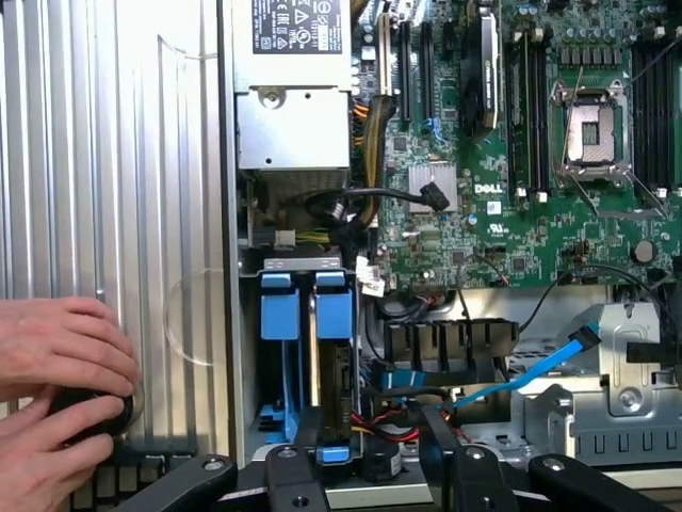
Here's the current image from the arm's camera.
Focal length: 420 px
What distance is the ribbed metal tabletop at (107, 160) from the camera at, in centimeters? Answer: Approximately 40.0 cm.
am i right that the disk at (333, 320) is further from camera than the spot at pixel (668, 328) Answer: No
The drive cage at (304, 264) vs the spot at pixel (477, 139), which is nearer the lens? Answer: The drive cage at (304, 264), by the look of it.
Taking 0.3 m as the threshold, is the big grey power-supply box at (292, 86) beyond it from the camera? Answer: No
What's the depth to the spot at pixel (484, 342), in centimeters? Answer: Somewhere near 31.8 cm.
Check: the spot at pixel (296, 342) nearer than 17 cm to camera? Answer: No
